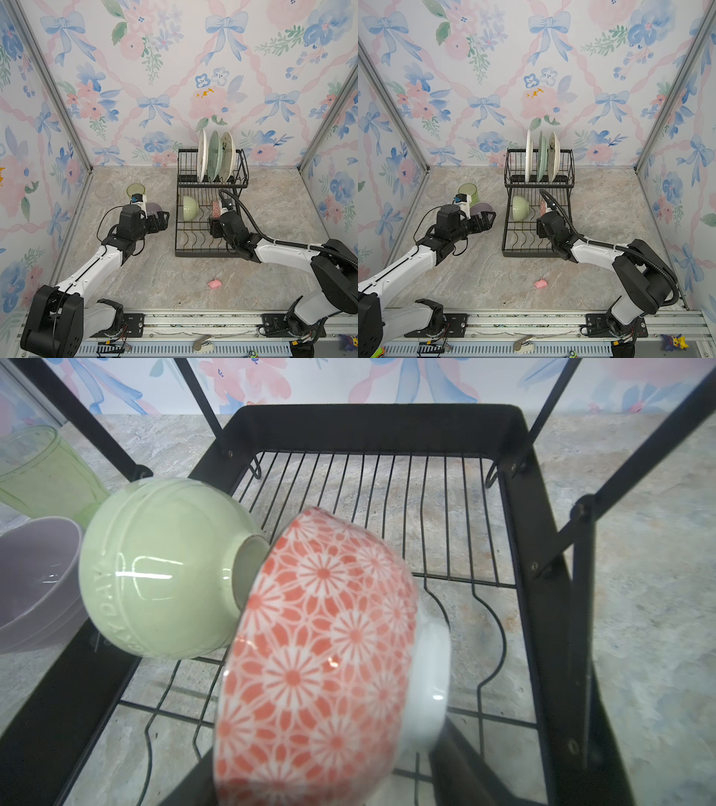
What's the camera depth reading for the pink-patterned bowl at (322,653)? 2.4 inches
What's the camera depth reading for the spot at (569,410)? 13.3 inches
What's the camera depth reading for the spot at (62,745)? 6.0 inches
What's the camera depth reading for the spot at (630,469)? 4.1 inches
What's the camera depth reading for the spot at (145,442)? 15.9 inches
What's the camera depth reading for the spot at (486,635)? 7.7 inches
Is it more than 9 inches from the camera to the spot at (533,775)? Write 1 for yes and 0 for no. 0
